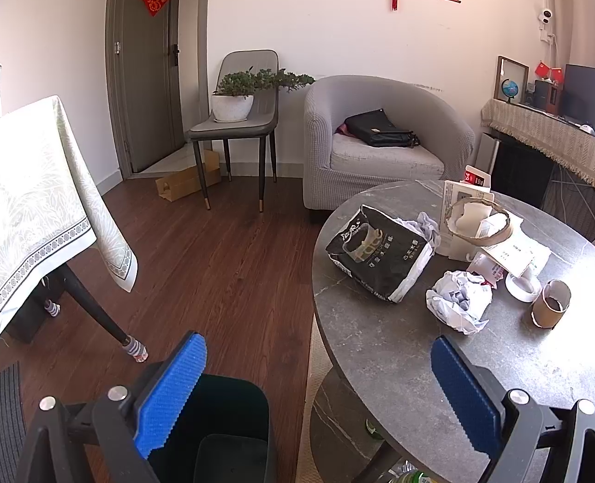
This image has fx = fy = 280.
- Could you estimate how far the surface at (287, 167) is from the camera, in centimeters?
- 175.1 cm
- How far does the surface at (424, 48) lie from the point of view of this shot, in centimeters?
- 121.9 cm
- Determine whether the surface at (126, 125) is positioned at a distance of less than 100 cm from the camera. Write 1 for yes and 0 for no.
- 0
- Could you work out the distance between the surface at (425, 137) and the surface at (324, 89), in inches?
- 20.4 in
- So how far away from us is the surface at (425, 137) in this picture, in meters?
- 1.173 m
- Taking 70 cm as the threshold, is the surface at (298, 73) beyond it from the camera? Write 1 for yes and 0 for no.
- 1
